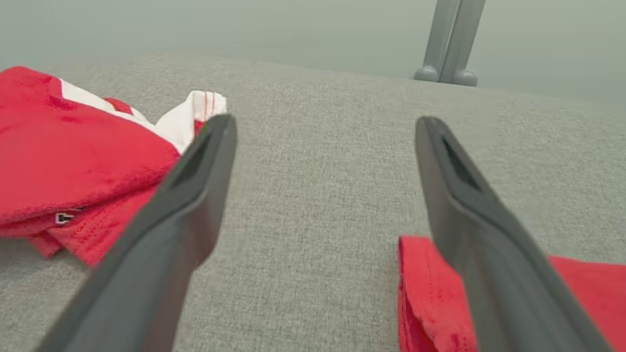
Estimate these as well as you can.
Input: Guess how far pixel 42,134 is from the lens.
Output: Depth: 0.248 m.
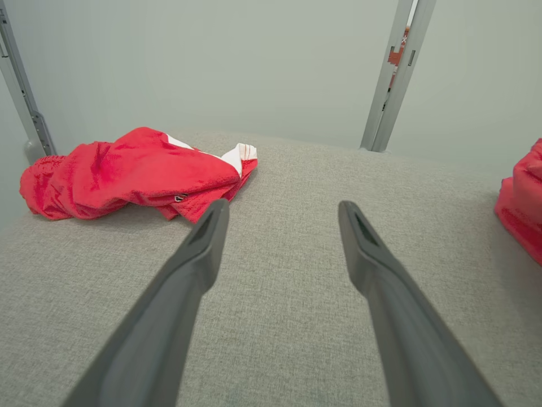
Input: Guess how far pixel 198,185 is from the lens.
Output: Depth: 0.265 m.
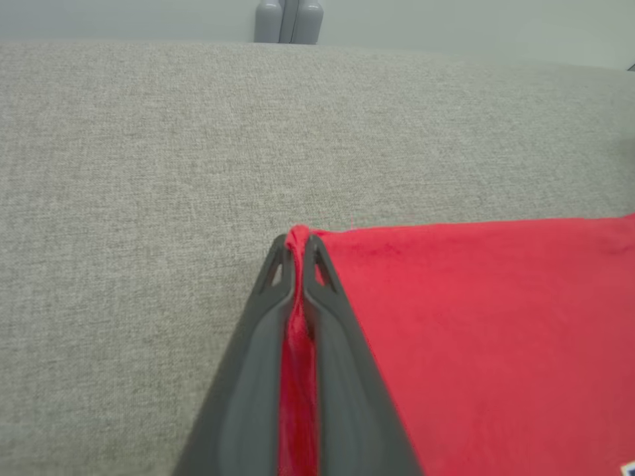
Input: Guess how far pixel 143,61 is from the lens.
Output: Depth: 0.179 m.
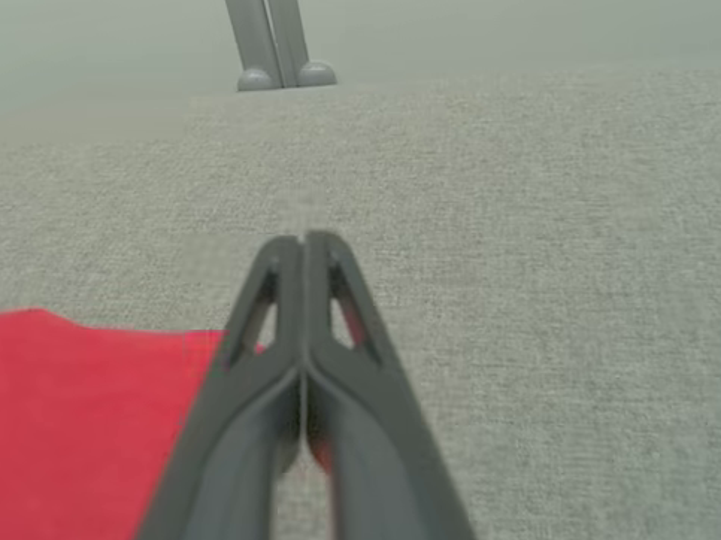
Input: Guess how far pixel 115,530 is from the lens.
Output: Depth: 0.181 m.
